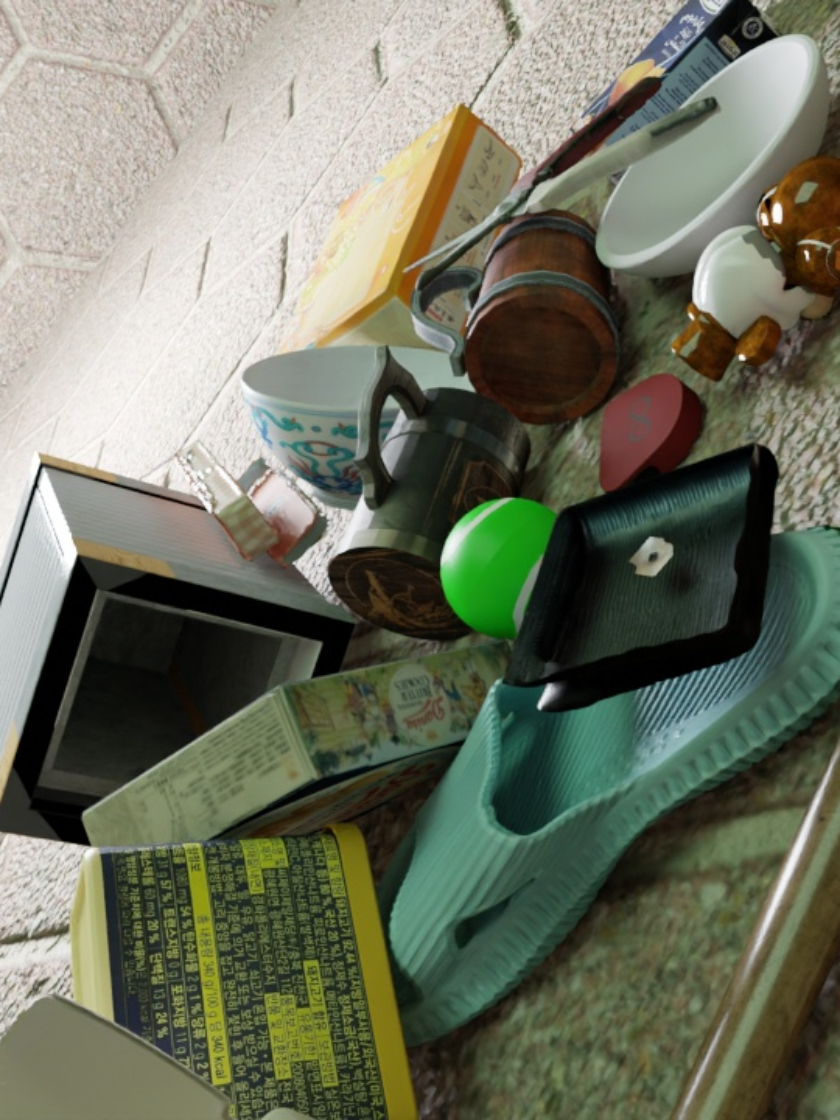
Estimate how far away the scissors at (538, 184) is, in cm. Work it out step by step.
Edges: (406, 274), (695, 100)
True span parallel to the image plane ≈ 18.4 cm
Span in pixels = √((695 - 406)² + (274 - 100)²) = 337 px
Focal length ≈ 1430 px
Depth = focal length × true span / span in pixels = 1430 × 18.4 / 337 = 78.1 cm
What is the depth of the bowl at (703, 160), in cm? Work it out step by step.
Edges: (818, 44), (606, 267)
True span parallel to the image plane ≈ 15.8 cm
Span in pixels = √((818 - 606)² + (267 - 44)²) = 308 px
Depth = focal length × true span / span in pixels = 1430 × 15.8 / 308 = 73.4 cm
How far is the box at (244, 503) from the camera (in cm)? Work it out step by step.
Edges: (190, 442), (290, 563)
True span parallel to the image plane ≈ 9.1 cm
Span in pixels = √((290 - 190)² + (563 - 442)²) = 157 px
Depth = focal length × true span / span in pixels = 1430 × 9.1 / 157 = 82.9 cm
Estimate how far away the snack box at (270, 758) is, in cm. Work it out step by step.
Edges: (85, 812), (473, 725)
True span parallel to the image plane ≈ 17.3 cm
Span in pixels = √((473 - 85)² + (812 - 725)²) = 398 px
Depth = focal length × true span / span in pixels = 1430 × 17.3 / 398 = 62.2 cm
